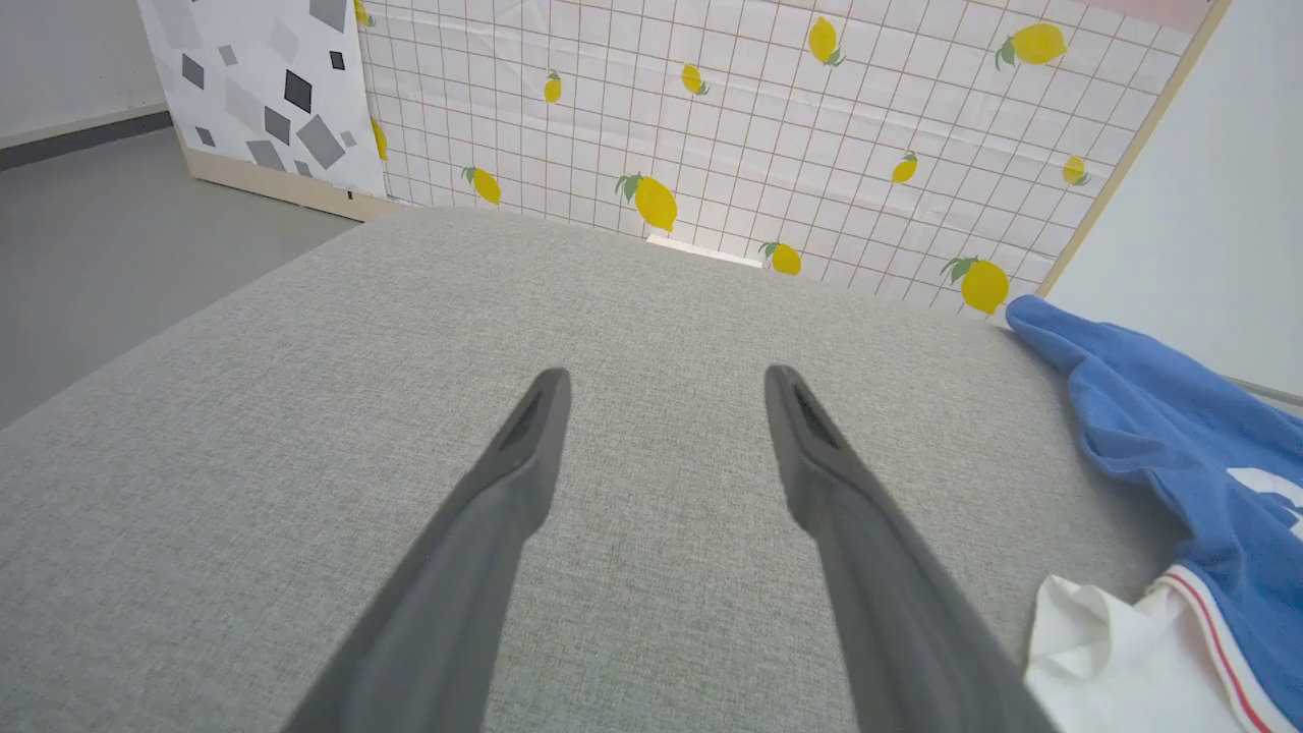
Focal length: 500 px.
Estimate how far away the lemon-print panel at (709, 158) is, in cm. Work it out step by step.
True span ~ 124.8 cm
Edge pixels: (387, 158), (1133, 158)
Apparent span = 1133 - 387 = 746 px
Distance = focal length * true span / apparent span = 500 * 124.8 / 746 = 83.6 cm
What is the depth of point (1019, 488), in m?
0.229
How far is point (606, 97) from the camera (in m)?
0.811
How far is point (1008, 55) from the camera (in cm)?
65.7
